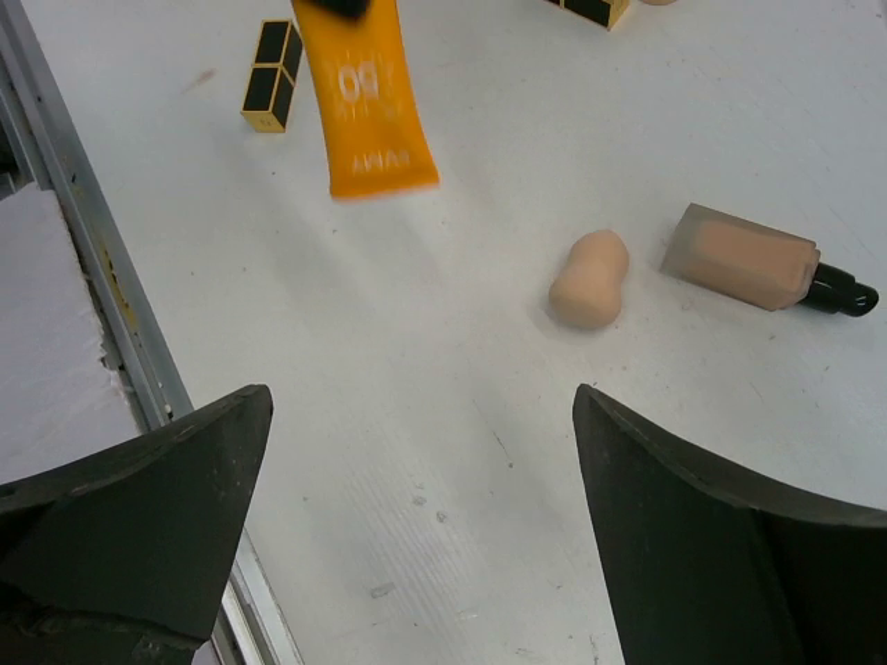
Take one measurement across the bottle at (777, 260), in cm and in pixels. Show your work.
Physical size ≈ 3.9 cm
Opposite edges: (762, 306), (787, 233)
Size in the image = √((787 - 762)² + (306 - 233)²) = 77 px
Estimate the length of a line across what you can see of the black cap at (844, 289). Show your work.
Physical size ≈ 1.9 cm
Opposite edges: (834, 312), (851, 275)
Size in the image = √((851 - 834)² + (312 - 275)²) = 41 px
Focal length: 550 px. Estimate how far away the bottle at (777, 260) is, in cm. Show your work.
Distance = focal length · physical size / size in the image = 550 · 3.9 / 77 = 27.9 cm
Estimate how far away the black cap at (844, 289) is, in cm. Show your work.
Distance = focal length · physical size / size in the image = 550 · 1.9 / 41 = 25.5 cm
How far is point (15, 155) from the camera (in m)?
0.420
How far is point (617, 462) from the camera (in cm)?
11.5
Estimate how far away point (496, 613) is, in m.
0.286
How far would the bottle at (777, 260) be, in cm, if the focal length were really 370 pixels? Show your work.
Distance = focal length · physical size / size in the image = 370 · 3.9 / 77 = 18.7 cm
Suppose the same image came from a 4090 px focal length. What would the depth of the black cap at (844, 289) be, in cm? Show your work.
Distance = focal length · physical size / size in the image = 4090 · 1.9 / 41 = 189.5 cm
